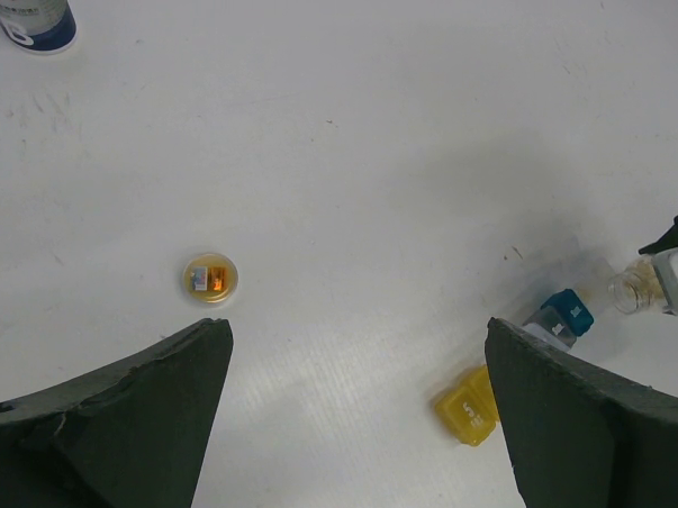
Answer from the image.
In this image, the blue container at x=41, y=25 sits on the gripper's left.
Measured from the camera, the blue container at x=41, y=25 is 32 cm away.
